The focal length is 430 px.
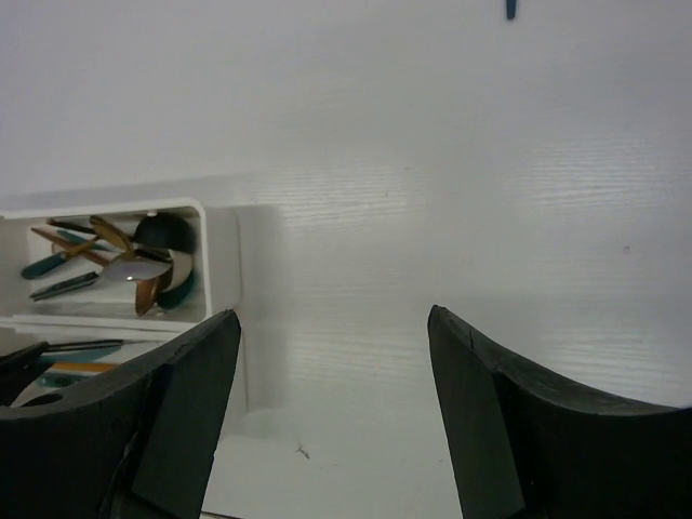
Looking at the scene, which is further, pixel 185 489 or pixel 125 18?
pixel 125 18

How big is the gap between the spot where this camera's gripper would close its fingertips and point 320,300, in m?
0.197

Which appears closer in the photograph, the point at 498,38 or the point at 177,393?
the point at 177,393

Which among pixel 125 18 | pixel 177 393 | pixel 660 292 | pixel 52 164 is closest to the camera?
pixel 177 393

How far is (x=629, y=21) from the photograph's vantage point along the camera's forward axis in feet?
0.881

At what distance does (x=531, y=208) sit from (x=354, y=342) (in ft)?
0.541

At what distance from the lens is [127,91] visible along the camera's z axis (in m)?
0.385

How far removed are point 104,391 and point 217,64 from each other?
344 millimetres

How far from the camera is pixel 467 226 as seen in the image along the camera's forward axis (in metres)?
0.308

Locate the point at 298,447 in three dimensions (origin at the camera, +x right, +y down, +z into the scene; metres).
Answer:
(-0.042, 0.157, 0.362)

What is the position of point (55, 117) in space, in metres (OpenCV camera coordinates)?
(-0.285, -0.142, 0.412)

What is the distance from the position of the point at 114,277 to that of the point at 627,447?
35.3cm

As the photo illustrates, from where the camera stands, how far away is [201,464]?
0.361ft

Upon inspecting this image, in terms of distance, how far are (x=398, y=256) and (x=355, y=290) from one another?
0.043 meters

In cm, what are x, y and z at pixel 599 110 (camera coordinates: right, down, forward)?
(16.5, -10.0, 27.7)

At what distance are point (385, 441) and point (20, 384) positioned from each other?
0.923 feet

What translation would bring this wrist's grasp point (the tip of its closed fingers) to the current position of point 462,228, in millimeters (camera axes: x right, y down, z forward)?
(88, -44, 160)

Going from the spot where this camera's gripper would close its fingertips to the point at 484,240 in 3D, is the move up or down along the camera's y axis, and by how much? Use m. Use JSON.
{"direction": "up", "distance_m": 0.035}

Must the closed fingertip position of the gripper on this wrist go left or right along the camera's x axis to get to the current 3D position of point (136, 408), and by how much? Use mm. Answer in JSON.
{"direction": "left", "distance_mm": 33}

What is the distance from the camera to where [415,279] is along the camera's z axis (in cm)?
32.2

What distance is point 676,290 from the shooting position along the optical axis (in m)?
0.272

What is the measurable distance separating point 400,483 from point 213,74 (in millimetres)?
370

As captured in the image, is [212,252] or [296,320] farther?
[296,320]

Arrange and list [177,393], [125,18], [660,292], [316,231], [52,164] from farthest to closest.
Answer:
[52,164], [125,18], [316,231], [660,292], [177,393]

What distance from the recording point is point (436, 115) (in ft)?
1.011

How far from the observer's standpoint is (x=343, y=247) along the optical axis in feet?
1.104

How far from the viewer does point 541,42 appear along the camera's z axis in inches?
11.19
